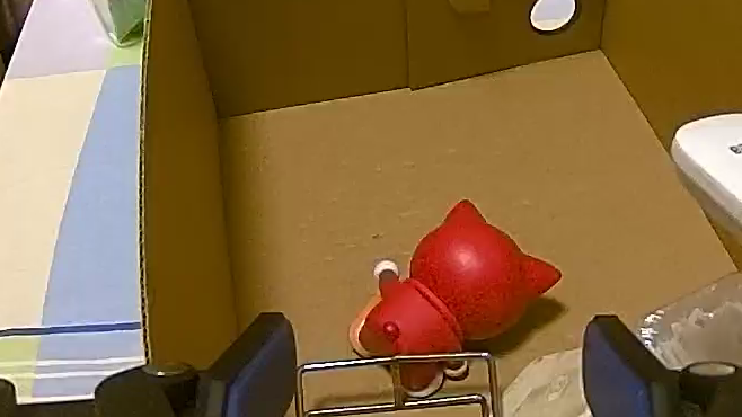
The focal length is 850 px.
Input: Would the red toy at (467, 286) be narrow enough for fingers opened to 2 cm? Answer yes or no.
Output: No.
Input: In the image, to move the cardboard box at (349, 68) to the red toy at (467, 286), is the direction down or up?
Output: Down.
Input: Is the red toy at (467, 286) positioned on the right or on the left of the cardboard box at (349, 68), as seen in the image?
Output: Right.
